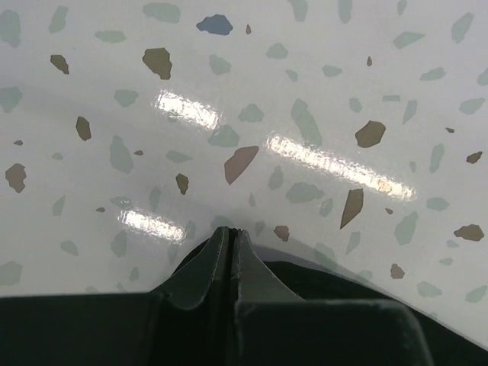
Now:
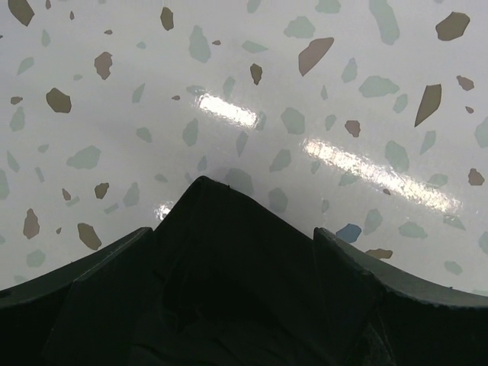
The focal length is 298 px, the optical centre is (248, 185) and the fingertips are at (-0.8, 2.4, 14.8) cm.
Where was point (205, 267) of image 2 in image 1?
out of view
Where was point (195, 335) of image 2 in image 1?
out of view
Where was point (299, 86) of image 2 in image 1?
[226, 194]
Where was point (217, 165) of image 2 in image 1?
[150, 274]
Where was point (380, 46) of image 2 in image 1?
[303, 154]
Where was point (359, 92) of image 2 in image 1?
[286, 198]
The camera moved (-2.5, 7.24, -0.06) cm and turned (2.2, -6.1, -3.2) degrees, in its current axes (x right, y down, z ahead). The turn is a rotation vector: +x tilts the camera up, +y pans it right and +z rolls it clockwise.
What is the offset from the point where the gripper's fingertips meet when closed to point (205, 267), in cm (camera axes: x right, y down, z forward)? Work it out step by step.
Same point in image 1: out of view, so can't triangulate
Estimated depth ≈ 18.8 cm
Right of the camera = (x - centre x) · depth / focal length = (205 - 248) · 18.8 / 298 = -2.7 cm
Down from the camera = (y - centre y) · depth / focal length = (267 - 185) · 18.8 / 298 = 5.2 cm
Offset = (right, down, depth) - fingertips = (-2.7, 5.2, 18.8) - (-0.8, 2.4, 14.8) = (-1.9, 2.8, 4.0) cm
Between the fingers? no
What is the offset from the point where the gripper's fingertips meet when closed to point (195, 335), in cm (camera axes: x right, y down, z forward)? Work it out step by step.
Same point in image 1: out of view, so can't triangulate
Estimated depth ≈ 19.1 cm
Right of the camera = (x - centre x) · depth / focal length = (195 - 248) · 19.1 / 298 = -3.4 cm
Down from the camera = (y - centre y) · depth / focal length = (335 - 185) · 19.1 / 298 = 9.6 cm
Offset = (right, down, depth) - fingertips = (-3.4, 9.6, 19.1) - (-0.8, 2.4, 14.8) = (-2.6, 7.2, 4.3) cm
Between the fingers? no
